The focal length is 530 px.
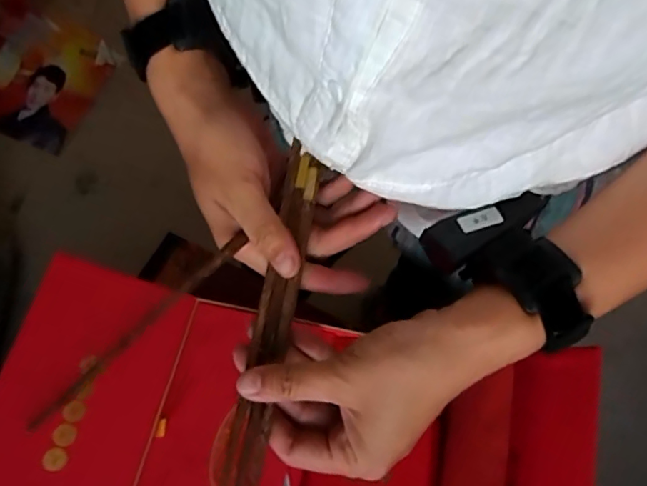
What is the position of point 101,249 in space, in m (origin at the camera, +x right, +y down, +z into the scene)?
(-0.563, 0.019, 1.370)

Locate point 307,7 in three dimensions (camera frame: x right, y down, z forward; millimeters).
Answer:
(-7, -98, 231)

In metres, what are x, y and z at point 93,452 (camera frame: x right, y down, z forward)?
(-0.222, 0.203, 0.508)

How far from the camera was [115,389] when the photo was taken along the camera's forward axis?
531mm

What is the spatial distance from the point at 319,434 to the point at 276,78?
0.20m

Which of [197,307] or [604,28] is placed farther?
[197,307]

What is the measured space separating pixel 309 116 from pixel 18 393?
1.341 ft

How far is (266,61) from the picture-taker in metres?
0.29

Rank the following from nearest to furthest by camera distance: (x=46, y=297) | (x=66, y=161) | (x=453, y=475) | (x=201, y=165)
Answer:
(x=201, y=165), (x=453, y=475), (x=46, y=297), (x=66, y=161)

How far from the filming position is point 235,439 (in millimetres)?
287

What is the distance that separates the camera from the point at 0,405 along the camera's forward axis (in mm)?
488

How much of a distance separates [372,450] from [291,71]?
20.2 cm

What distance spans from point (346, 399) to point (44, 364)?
0.37 metres

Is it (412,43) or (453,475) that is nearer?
(412,43)

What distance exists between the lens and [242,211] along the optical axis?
309 millimetres

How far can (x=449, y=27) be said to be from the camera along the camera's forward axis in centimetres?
20.9

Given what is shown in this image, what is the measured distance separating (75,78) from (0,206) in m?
0.44

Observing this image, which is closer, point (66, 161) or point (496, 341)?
point (496, 341)

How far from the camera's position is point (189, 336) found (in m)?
0.58

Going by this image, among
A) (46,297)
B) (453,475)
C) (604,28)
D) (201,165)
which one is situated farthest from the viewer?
(46,297)

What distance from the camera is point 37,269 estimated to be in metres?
1.33

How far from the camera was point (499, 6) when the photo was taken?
7.73 inches

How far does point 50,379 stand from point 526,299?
45.5cm
